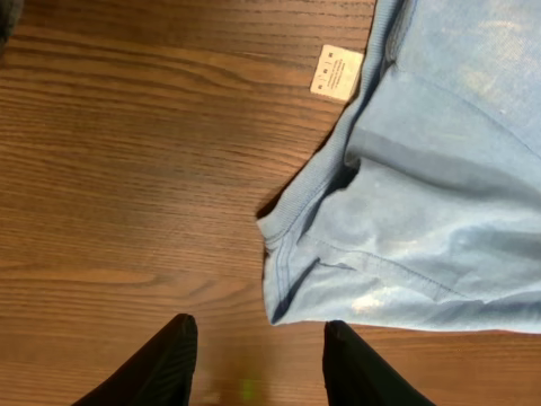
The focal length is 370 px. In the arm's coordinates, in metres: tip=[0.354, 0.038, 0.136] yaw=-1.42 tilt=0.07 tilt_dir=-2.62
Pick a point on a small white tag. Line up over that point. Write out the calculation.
Small white tag: pixel (340, 61)
Going straight down, the gripper lands at: (256, 138)
Gap right in the image ≈ 0.046 m
Gap up in the image ≈ 0.045 m
Image right, in the arm's axes = (cos(yaw), sin(yaw)) = (cos(-1.42), sin(-1.42)) = (0.150, -0.989)
Image up, in the arm's axes = (-sin(yaw), cos(yaw)) = (0.989, 0.150)
Move = gap right × image right + gap up × image up = 0.046 × (0.150, -0.989) + 0.045 × (0.989, 0.150) = (0.051, -0.039) m
Target = tip + move = (0.354, 0.038) + (0.051, -0.039) = (0.405, -0.001) m
Length of the move = √(0.051² + (-0.039)²) = 0.064 m
Lined up before the move (within 0.02 m)? 0.064 ≥ 0.02, so no
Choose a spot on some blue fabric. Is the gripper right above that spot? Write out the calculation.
Blue fabric: pixel (458, 238)
Going straight down, the gripper lands at: (256, 138)
Gap right in the image ≈ 0.146 m
Gap up in the image ≈ -0.075 m
Image right, in the arm's axes = (cos(yaw), sin(yaw)) = (cos(-1.42), sin(-1.42)) = (0.150, -0.989)
Image up, in the arm's axes = (-sin(yaw), cos(yaw)) = (0.989, 0.150)
Move = gap right × image right + gap up × image up = 0.146 × (0.150, -0.989) + (-0.075) × (0.989, 0.150) = (-0.052, -0.156) m
Target = tip + move = (0.354, 0.038) + (-0.052, -0.156) = (0.302, -0.118) m
Length of the move = √((-0.052)² + (-0.156)²) = 0.164 m
Lined up (within 0.02 m)? 0.164 ≥ 0.02, so no
